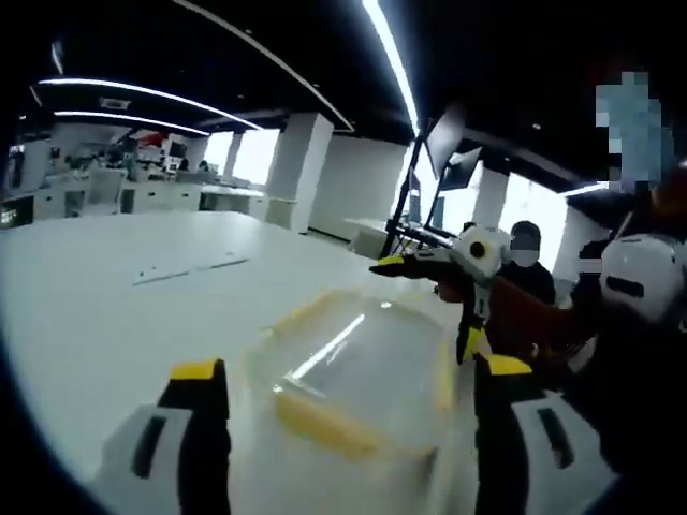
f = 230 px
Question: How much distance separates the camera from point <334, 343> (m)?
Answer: around 0.30 meters

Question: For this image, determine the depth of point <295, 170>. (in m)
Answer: around 4.23 meters

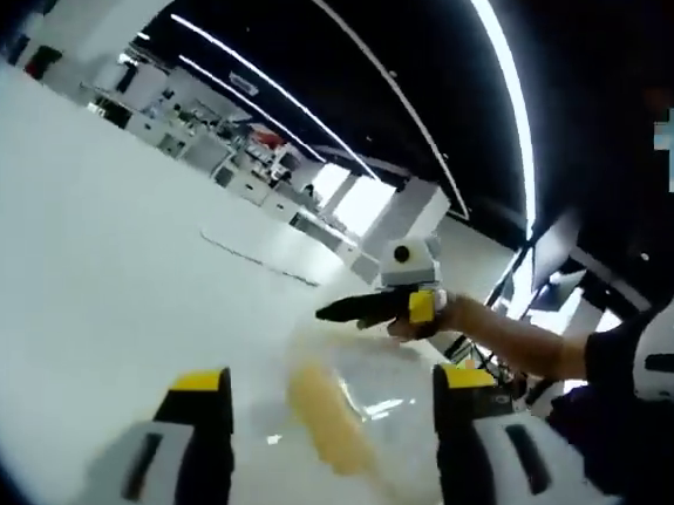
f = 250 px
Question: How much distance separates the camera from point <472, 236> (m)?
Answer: around 5.01 meters

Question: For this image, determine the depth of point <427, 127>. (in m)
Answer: around 3.03 meters

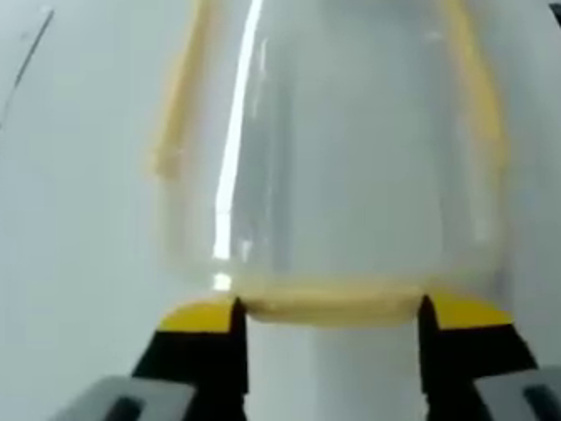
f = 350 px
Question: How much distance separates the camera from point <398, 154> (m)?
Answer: around 0.21 meters

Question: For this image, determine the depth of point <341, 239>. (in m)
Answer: around 0.20 meters

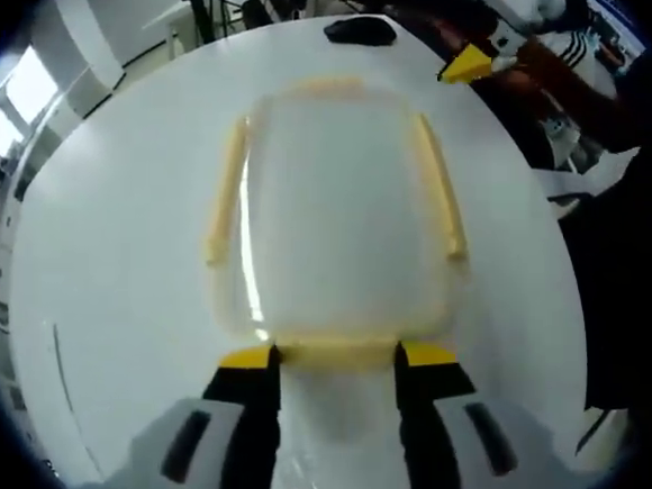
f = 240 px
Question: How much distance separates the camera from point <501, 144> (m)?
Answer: around 0.16 meters

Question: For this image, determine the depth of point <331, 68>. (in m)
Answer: around 0.20 meters

